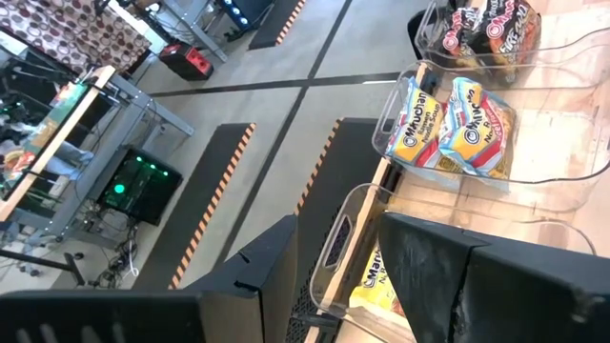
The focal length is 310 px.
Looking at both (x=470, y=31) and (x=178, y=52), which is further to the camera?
(x=178, y=52)

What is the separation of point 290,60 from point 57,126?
183.2cm

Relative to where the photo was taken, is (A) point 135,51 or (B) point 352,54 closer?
(B) point 352,54

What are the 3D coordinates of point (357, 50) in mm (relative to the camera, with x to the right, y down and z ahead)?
(363, -893, 2217)

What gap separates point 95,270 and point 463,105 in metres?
3.217

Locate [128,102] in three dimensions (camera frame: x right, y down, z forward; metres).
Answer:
(-1.499, -0.604, 2.557)

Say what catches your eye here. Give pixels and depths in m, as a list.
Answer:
- bins (538, 148): 0.415 m

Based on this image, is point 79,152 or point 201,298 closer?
point 201,298

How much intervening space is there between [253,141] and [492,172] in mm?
2097

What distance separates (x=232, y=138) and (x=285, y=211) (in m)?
0.985

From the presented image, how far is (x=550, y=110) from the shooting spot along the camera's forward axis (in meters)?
0.429

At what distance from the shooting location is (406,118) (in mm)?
465

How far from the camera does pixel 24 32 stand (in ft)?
13.041

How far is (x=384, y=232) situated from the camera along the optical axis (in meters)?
0.098

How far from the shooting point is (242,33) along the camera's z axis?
3445 mm

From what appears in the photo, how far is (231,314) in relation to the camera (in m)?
0.041

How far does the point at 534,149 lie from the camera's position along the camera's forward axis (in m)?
0.417

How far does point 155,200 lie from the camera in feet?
8.297
